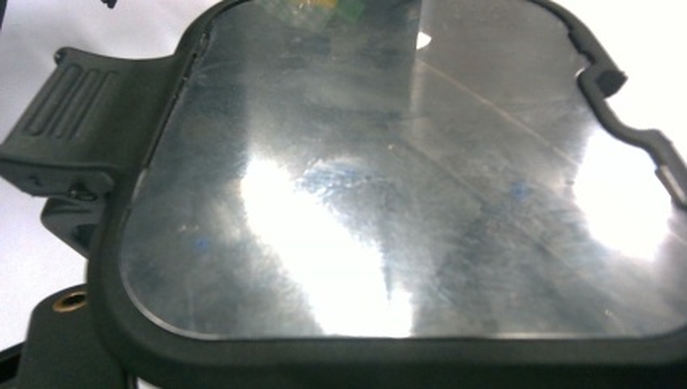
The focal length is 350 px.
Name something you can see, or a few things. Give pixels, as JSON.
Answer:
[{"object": "ribbed black latch", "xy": [68, 114]}, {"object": "transparent lid", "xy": [389, 187]}]

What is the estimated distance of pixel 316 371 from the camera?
54 mm
